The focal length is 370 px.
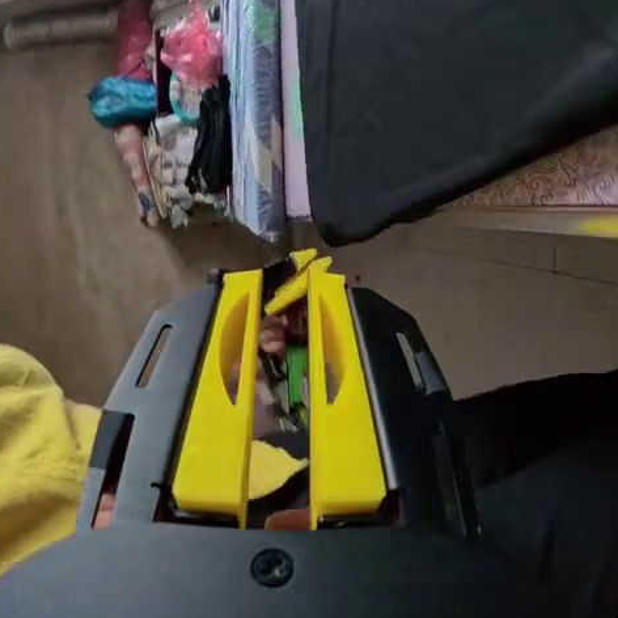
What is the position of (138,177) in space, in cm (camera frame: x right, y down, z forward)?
(-116.3, -89.6, 224.3)

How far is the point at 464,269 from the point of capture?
1.28 meters

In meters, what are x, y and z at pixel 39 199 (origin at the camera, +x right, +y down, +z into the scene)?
(-2.308, -0.919, 2.545)

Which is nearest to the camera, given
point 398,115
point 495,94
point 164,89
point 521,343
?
point 495,94

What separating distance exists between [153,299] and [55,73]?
219.3cm

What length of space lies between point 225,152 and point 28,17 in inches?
112.80

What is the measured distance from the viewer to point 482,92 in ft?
0.47

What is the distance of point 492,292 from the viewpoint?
1.17m

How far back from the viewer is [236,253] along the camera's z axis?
119.59 inches

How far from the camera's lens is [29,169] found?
2.44m

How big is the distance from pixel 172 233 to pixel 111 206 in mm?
578

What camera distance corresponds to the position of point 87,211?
105.29 inches

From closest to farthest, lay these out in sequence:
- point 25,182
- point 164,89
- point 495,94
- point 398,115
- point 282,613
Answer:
point 282,613, point 495,94, point 398,115, point 164,89, point 25,182

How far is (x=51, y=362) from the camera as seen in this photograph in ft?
9.54

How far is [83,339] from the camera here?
296.8 centimetres

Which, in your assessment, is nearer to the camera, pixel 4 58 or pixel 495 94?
pixel 495 94

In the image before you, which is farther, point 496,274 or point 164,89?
point 164,89

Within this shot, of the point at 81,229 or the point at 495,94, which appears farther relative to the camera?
the point at 81,229

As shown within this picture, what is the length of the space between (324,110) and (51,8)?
11.025 feet

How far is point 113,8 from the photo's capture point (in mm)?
2054

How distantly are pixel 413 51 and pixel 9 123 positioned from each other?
3666 mm

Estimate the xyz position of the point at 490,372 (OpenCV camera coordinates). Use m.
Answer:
(0.646, 0.229, 1.228)

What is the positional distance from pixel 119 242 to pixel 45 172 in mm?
938
